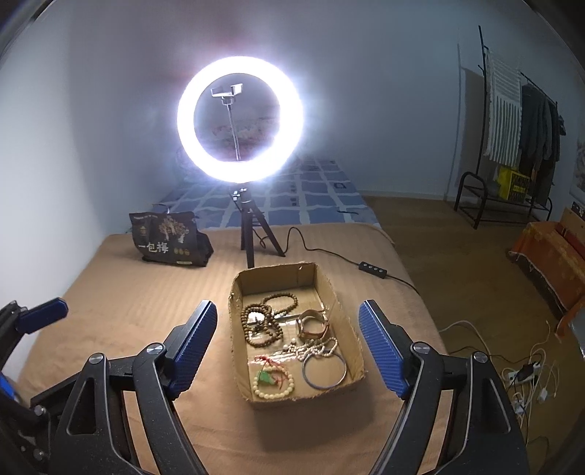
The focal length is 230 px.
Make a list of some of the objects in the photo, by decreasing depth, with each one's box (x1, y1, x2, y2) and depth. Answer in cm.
1. black snack bag: [129, 212, 213, 266], 52.9 cm
2. cardboard box: [229, 262, 365, 407], 46.4 cm
3. ring light: [177, 57, 303, 183], 40.8 cm
4. brown bead bracelet: [241, 304, 283, 348], 39.0 cm
5. white bead bracelet: [252, 365, 295, 400], 28.0 cm

